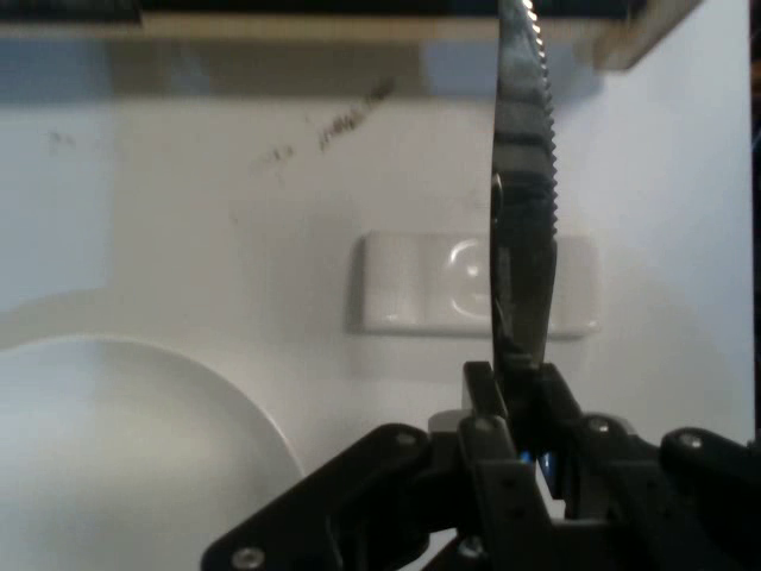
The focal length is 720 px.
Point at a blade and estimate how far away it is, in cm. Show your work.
Pixel: (526, 238)
Opposite edges: (491, 187), (554, 187)
Apparent size = 554 − 491 = 63 px
Actual size ≈ 1.5 cm
Depth = focal length × actual size / apparent size = 720 × 1.5 / 63 = 17.1 cm
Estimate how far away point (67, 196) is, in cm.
30.2
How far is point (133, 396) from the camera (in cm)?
29.0
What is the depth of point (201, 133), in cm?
30.7
